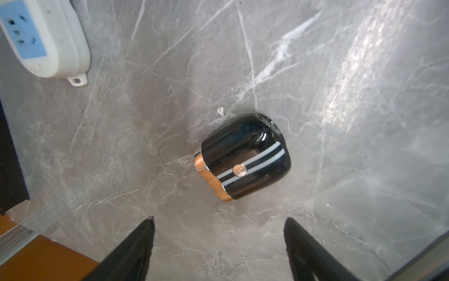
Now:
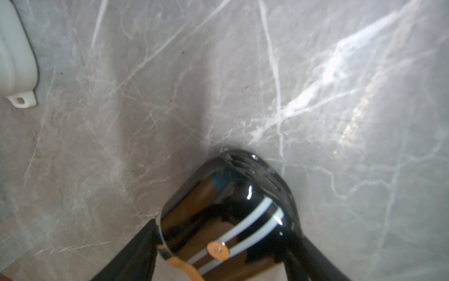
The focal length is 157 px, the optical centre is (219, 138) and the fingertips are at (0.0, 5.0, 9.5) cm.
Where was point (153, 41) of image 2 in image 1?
[173, 36]
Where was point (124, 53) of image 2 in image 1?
[154, 45]
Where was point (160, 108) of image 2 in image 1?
[177, 82]
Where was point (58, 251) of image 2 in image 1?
[95, 205]
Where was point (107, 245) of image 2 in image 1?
[136, 193]
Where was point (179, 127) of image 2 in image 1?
[190, 94]
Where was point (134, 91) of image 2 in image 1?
[160, 70]
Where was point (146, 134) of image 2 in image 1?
[167, 100]
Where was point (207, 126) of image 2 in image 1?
[209, 92]
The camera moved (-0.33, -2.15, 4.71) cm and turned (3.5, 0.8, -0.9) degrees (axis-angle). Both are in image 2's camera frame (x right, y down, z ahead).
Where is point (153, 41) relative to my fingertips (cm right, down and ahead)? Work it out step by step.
Match in image 1: (173, 36)
Lens distortion: small
Without the rotation = (173, 36) rotated by (-3.5, -0.8, 0.9) degrees = (174, 48)
Parallax in x = 174 − 153 = 21 px
Pixels from centre = 174 − 219 = -45 px
Depth = (focal length × move right − pixels from centre × move ahead) / parallax = (157 × (-0.33) − (-45) × 4.71) / 21 = (-51.81 − (-211.95)) / 21 = 160.14 / 21 = 7.6 cm
Right of the camera ≈ -3.2 cm
Down from the camera ≈ -4.4 cm
Offset = (right, down, depth) − fingertips = (-3.2, -4.4, 7.6) − (0.0, 5.0, 9.5) = (-3.2, -9.4, -1.9) cm
Between the fingers? no
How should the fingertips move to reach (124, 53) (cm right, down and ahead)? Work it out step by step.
Match in image 1: (154, 45)
Lens distortion: small
Without the rotation = (154, 45) rotated by (-3.5, -0.8, 0.9) degrees = (155, 56)
Parallax in x = 155 − 124 = 31 px
Pixels from centre = 155 − 219 = -64 px
Depth = (focal length × move right − pixels from centre × move ahead) / parallax = (157 × (-0.33) − (-64) × 4.71) / 31 = (-51.81 − (-301.44)) / 31 = 249.63 / 31 = 8.1 cm
Right of the camera ≈ -4.8 cm
Down from the camera ≈ -4.0 cm
Offset = (right, down, depth) − fingertips = (-4.8, -4.0, 8.1) − (0.0, 5.0, 9.5) = (-4.8, -9.0, -1.4) cm
Between the fingers? no
